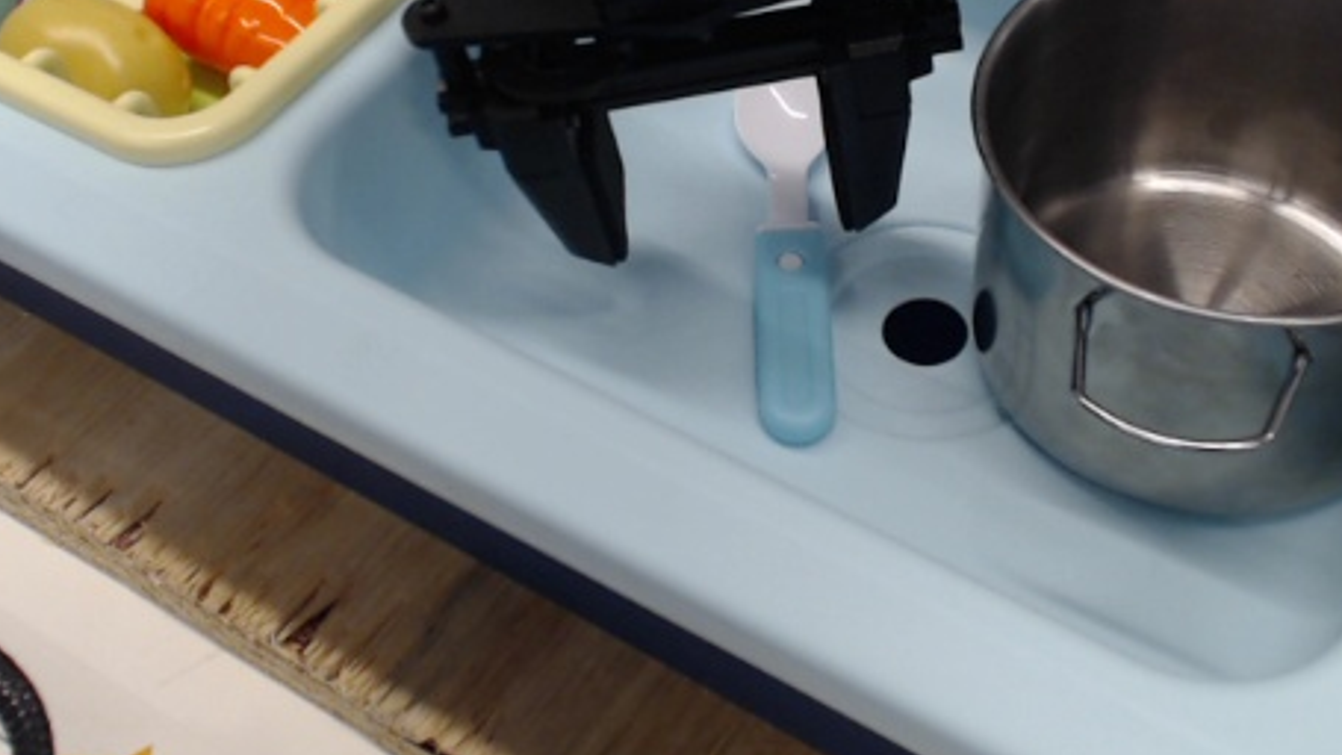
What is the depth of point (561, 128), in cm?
33.8
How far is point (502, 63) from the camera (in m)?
0.337
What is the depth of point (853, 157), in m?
0.350
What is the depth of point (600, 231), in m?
0.362
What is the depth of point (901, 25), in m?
0.332
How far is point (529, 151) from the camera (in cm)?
34.2
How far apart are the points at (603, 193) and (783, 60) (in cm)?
5.1
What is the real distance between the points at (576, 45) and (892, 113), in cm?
6.2
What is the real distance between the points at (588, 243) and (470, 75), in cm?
4.5
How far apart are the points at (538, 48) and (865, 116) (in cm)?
6.4
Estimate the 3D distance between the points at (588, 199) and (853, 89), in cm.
5.8
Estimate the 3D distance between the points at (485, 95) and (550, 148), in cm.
1.6
